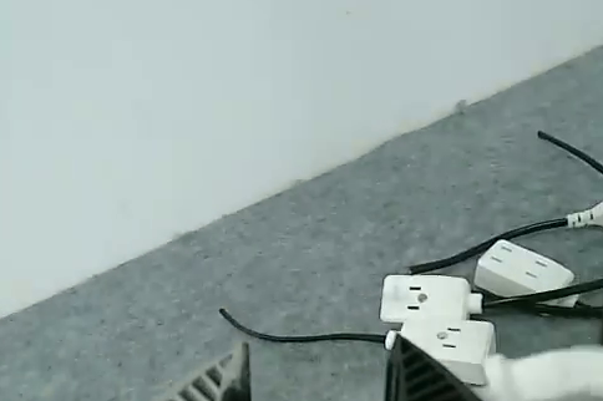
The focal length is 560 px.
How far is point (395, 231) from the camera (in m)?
0.416
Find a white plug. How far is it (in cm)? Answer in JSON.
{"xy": [508, 270], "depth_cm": 32.1}
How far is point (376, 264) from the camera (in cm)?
38.8
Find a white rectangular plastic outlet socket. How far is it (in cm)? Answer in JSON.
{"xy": [462, 345], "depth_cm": 28.8}
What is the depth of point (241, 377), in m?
0.113
